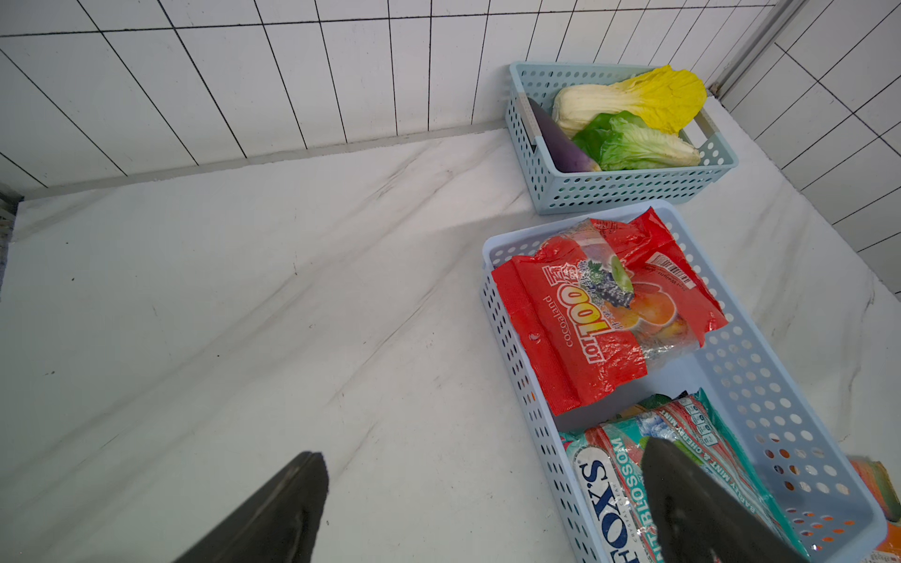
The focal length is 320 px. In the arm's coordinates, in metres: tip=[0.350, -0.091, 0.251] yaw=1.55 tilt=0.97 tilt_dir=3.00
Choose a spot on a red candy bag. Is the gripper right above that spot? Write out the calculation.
Red candy bag: at (611, 306)
Spot straight below the gripper: (425, 464)
Error right in the picture ≈ 0.137 m
Error up in the picture ≈ 0.104 m
Picture right, in the arm's axes = (cos(yaw), sin(yaw)) = (cos(1.55), sin(1.55)) = (0.021, 1.000)
Picture up, in the arm's axes = (-sin(yaw), cos(yaw)) = (-1.000, 0.021)
Move = error right · picture right + error up · picture up = 0.137 · (0.021, 1.000) + 0.104 · (-1.000, 0.021) = (-0.101, 0.139) m
Target = tip + move = (0.350, -0.091) + (-0.101, 0.139) = (0.249, 0.048) m
Distance to move = √((-0.101)² + 0.139²) = 0.172 m
Lined up (within 0.02 m)? 0.172 ≥ 0.02, so no
